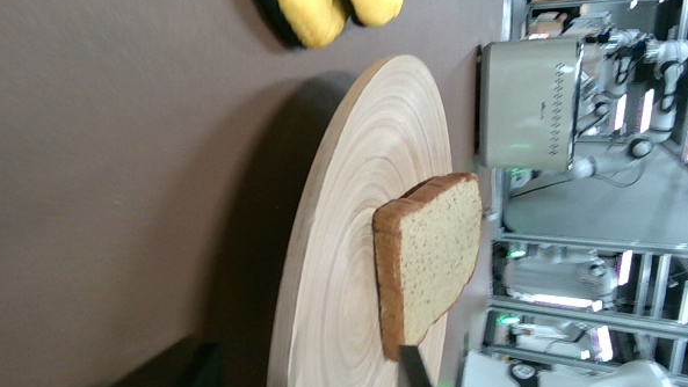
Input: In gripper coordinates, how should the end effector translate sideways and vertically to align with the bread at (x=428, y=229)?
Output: 73 millimeters right, 25 millimeters up
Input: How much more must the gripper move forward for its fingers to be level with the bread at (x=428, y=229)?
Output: roughly 151 millimeters
